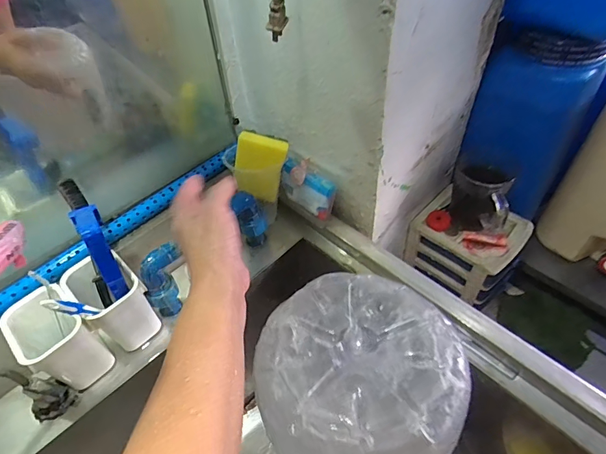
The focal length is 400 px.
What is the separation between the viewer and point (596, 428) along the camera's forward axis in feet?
1.413

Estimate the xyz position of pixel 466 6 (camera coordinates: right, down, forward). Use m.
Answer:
(0.186, -0.254, 0.463)

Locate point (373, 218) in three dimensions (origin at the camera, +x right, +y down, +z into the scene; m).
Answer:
(0.103, -0.013, 0.594)

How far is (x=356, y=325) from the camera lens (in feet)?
1.206

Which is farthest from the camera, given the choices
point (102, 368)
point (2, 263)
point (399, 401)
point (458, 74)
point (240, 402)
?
point (458, 74)

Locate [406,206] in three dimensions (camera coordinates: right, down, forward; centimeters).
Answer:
(17.1, -3.4, 66.8)

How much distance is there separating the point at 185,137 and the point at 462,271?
1.704 ft

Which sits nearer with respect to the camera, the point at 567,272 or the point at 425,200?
the point at 425,200

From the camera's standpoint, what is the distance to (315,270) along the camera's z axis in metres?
0.683

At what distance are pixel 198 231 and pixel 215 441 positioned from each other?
0.517 feet

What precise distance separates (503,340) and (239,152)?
415 mm

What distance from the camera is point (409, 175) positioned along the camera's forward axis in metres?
0.608

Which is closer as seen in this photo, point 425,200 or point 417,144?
point 417,144

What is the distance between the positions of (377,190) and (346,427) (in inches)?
12.89

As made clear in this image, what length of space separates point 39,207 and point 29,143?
9.1cm

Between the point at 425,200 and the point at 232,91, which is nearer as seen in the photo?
the point at 232,91

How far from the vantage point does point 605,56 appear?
1.856 ft

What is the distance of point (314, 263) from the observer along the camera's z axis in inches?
26.73

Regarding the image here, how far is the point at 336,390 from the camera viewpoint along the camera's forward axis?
1.052 feet

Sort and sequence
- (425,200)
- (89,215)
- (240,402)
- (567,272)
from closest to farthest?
(240,402) → (89,215) → (425,200) → (567,272)

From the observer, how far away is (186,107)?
0.615m

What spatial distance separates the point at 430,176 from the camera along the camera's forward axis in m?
0.682

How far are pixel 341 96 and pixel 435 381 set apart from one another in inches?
12.99
